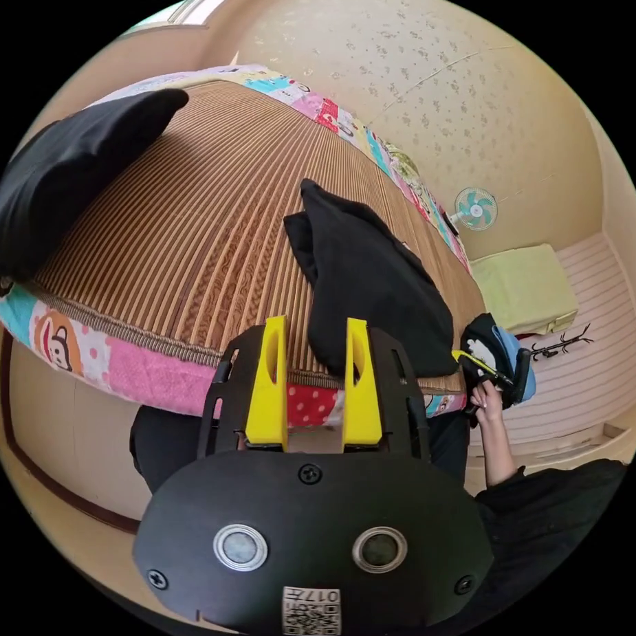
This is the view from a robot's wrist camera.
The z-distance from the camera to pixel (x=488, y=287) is 172.6 centimetres.
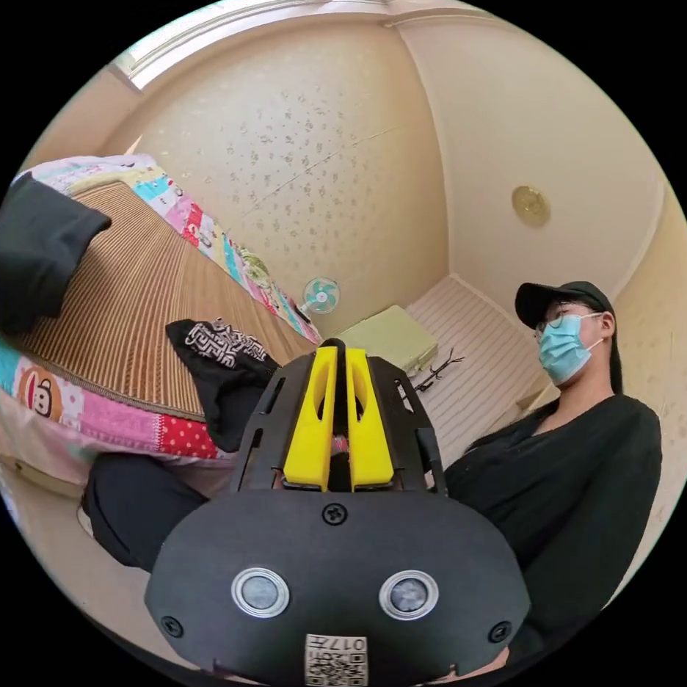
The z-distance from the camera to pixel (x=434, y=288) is 337.1 centimetres.
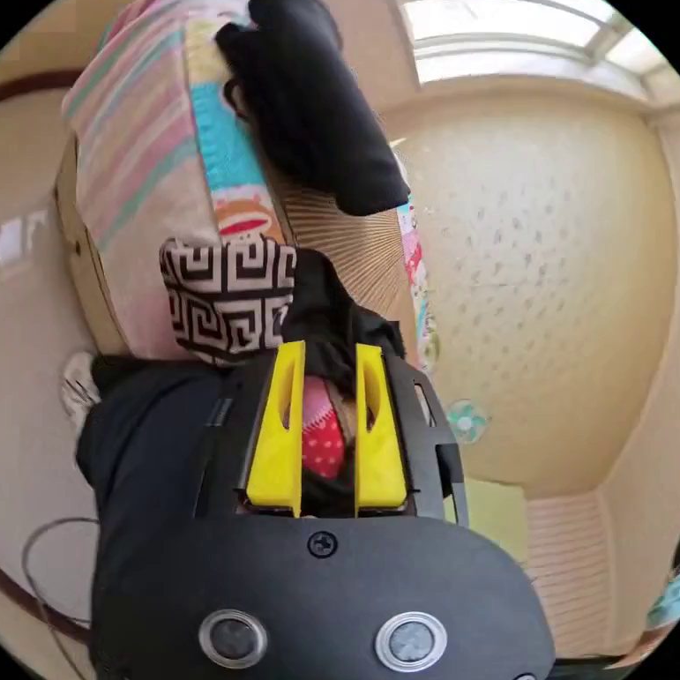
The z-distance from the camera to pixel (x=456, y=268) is 159.4 centimetres.
